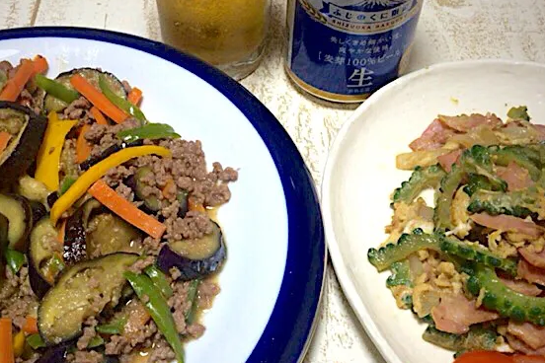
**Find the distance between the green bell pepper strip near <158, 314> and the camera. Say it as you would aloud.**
fifteen inches

